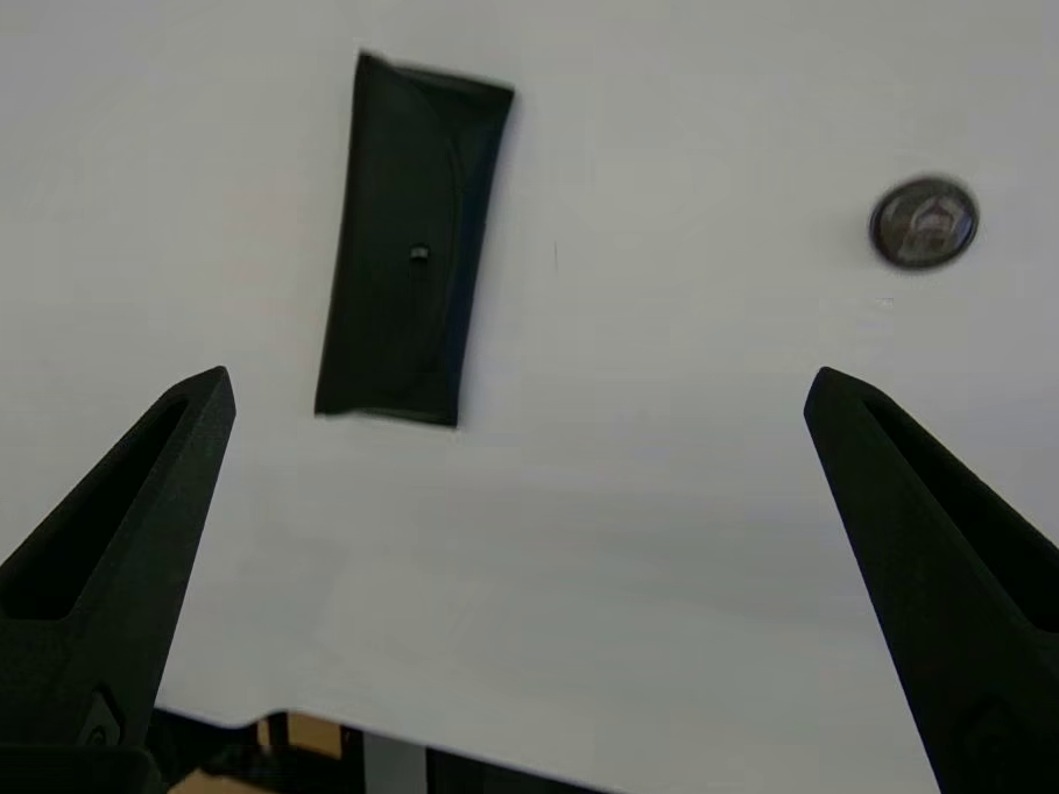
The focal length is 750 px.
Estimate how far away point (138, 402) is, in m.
0.48
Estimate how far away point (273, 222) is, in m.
0.43
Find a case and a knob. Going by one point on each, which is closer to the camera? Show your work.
Case: pixel (412, 239), depth: about 35.1 cm
Knob: pixel (923, 221), depth: about 28.9 cm
Comparison: 28.9 < 35.1
Answer: knob
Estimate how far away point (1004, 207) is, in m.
0.28
